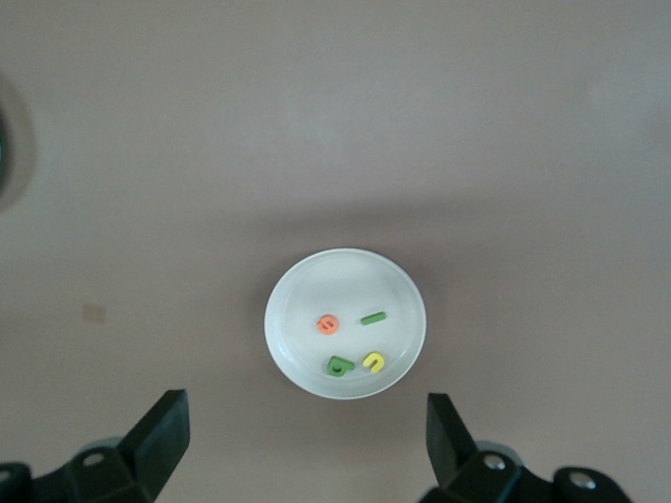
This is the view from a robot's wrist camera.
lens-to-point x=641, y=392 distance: 0.539 m
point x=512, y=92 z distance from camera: 0.462 m
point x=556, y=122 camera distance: 0.468 m
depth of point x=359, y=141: 0.477 m
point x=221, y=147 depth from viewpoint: 0.480 m
